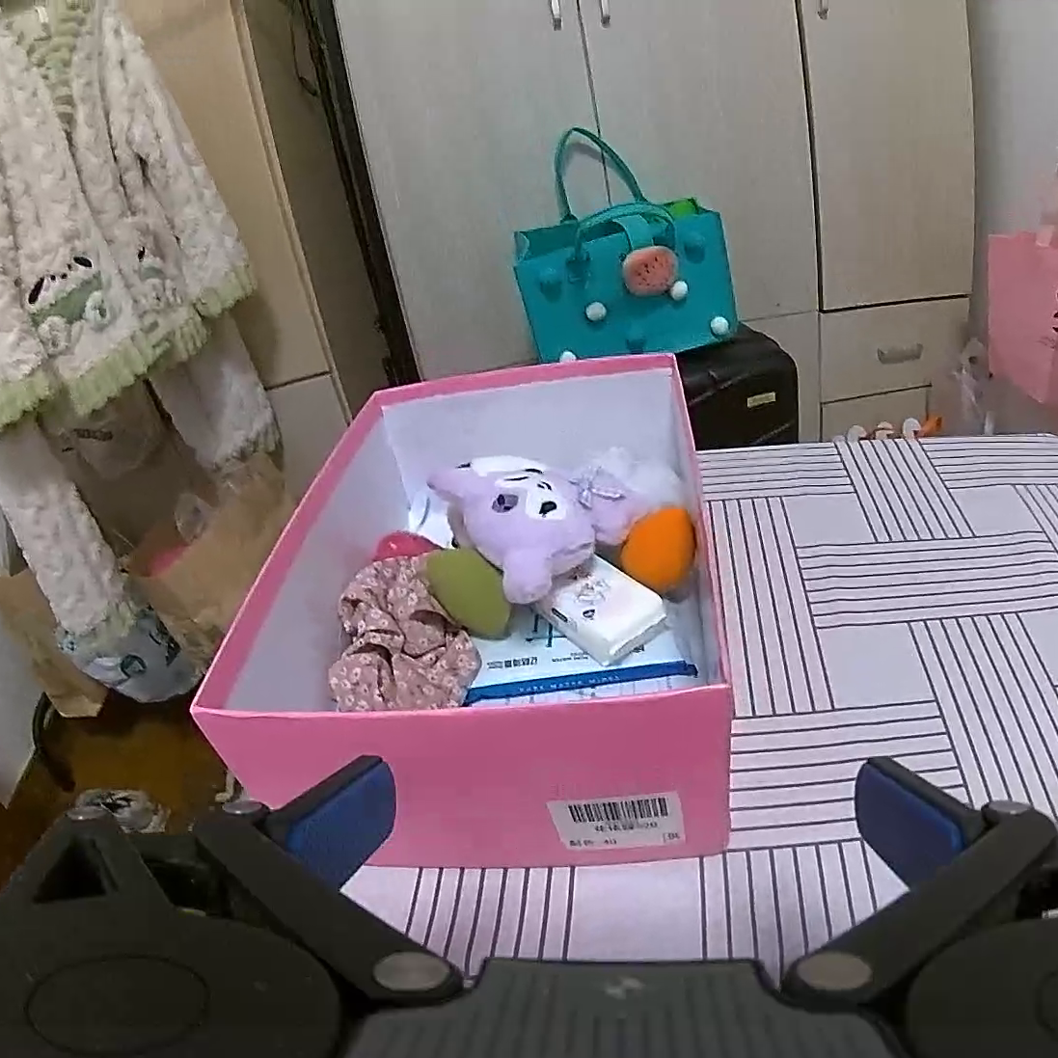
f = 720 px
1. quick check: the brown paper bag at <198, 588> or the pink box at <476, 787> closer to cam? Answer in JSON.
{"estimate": "pink box"}
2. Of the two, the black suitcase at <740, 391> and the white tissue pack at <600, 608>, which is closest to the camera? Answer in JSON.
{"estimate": "white tissue pack"}
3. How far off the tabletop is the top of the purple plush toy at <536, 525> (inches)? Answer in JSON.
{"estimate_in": 3.5}
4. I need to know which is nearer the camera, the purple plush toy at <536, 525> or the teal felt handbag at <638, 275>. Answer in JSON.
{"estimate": "purple plush toy"}
